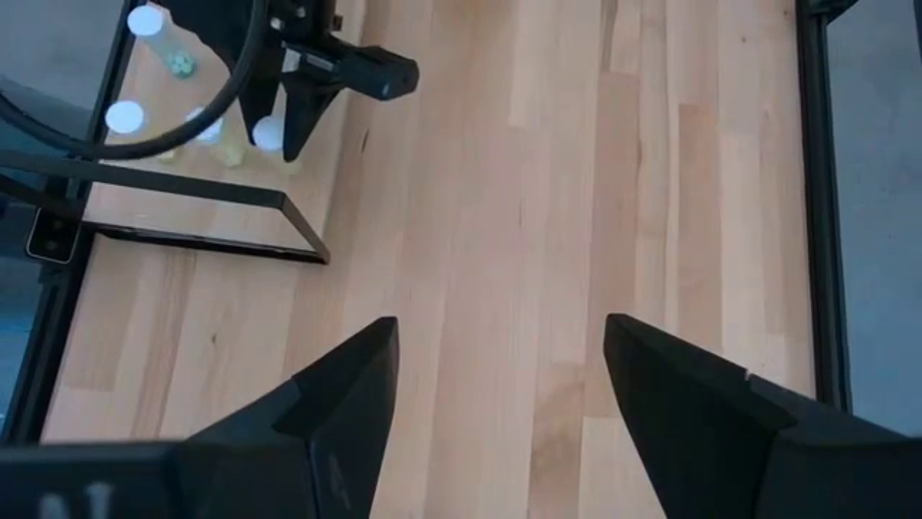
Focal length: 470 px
Q: Compute the x-y correction (tool frame, no approach) needed to point the gripper at the white cap at pixel (126, 113).
A: 26.2 centimetres to the left, then 3.5 centimetres up
Q: What is the distance between the camera and the white cap at pixel (126, 113)?
A: approx. 34.6 centimetres
